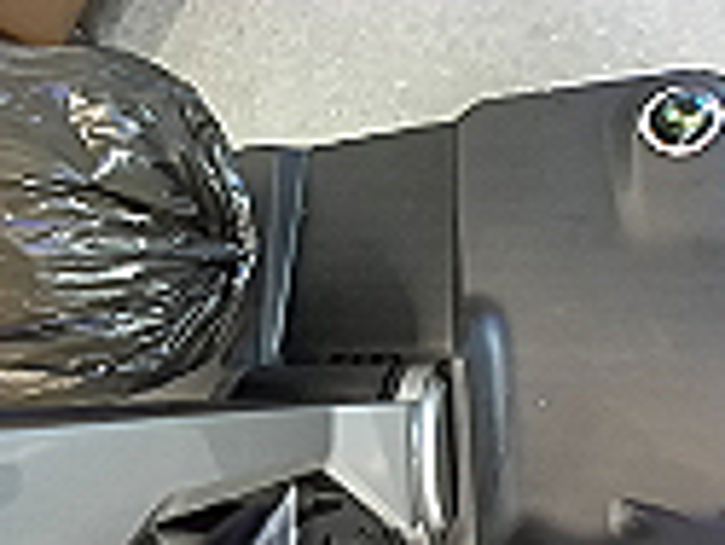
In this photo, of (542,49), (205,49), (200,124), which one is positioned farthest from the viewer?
(205,49)

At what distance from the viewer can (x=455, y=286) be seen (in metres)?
0.440

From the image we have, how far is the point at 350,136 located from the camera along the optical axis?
0.786 m

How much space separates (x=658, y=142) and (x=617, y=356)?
0.525 feet

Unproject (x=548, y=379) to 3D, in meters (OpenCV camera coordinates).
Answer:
(0.135, 0.078, 0.375)

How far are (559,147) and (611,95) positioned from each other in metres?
0.057

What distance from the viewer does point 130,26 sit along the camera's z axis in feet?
3.348

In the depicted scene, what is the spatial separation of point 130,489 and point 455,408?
24.9cm

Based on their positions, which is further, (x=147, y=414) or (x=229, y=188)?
(x=229, y=188)

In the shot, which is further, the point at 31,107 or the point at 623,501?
the point at 623,501

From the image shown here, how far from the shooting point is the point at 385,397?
335 mm

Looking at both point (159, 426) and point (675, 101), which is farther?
point (675, 101)

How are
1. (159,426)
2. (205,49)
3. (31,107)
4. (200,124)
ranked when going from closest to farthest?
(159,426) → (31,107) → (200,124) → (205,49)

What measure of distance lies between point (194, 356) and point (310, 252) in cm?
22.0

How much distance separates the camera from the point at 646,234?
377 millimetres

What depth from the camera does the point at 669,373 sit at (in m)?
0.352

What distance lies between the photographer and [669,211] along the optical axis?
373 mm

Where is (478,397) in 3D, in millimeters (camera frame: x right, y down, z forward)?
(85, 91, 379)

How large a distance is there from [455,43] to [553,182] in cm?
42.2

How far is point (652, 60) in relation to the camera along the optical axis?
639 mm

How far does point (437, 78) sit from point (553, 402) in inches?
20.82

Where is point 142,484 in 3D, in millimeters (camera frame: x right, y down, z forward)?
(-73, 70, 176)

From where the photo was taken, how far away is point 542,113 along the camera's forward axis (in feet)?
1.401
